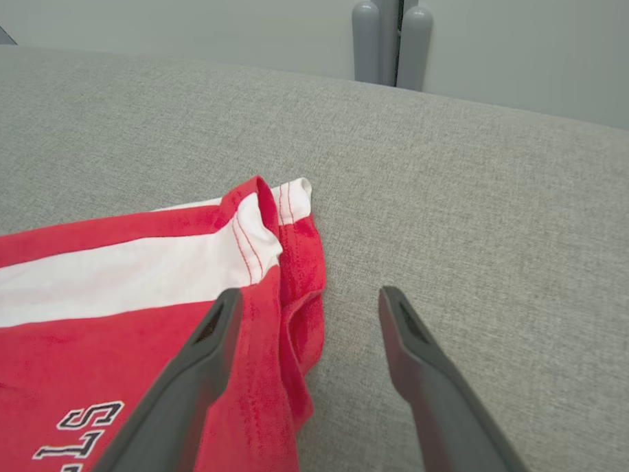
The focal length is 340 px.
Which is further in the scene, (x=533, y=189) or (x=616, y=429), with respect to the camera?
(x=533, y=189)

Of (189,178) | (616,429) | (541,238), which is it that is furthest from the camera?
(189,178)

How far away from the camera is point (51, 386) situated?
13.7 cm

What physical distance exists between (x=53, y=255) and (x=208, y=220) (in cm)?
8.4

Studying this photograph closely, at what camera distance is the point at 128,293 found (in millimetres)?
159

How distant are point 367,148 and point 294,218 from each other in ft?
0.215

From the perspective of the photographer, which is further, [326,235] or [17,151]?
[17,151]

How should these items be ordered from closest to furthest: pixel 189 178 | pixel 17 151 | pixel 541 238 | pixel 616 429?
pixel 616 429
pixel 541 238
pixel 189 178
pixel 17 151

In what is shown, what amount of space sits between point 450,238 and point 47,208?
9.10 inches

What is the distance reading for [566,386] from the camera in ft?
0.405

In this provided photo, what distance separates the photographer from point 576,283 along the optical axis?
14.4 centimetres

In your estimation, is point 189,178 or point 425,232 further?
point 189,178

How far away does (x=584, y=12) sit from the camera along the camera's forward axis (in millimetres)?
394

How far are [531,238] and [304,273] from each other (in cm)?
10.6

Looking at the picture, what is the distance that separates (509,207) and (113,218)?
204 millimetres

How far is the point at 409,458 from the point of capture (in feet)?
0.379

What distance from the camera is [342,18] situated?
20.36 inches

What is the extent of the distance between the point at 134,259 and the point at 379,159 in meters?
0.140

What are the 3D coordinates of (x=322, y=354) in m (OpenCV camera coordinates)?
(0.003, 0.050, 0.138)

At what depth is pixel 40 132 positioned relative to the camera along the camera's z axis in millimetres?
246

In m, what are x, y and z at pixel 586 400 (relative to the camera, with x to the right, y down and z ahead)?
(0.101, 0.061, 0.120)

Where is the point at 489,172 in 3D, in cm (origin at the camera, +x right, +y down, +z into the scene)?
(9.1, -3.3, 18.2)

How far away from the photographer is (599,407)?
0.119 m
